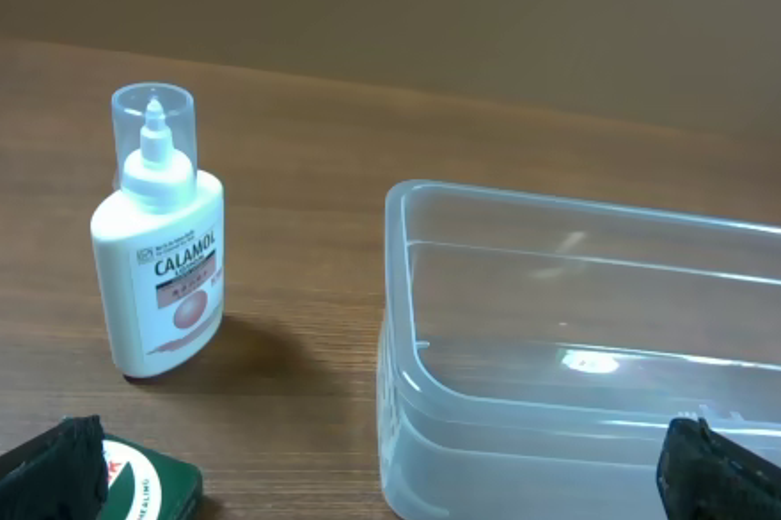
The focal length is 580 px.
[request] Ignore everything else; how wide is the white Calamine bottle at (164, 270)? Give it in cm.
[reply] 5.5 centimetres
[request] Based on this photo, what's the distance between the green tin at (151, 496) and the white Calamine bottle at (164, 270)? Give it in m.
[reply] 0.088 metres
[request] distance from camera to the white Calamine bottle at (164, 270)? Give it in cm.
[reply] 24.2 centimetres
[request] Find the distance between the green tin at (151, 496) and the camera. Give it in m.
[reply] 0.211 metres
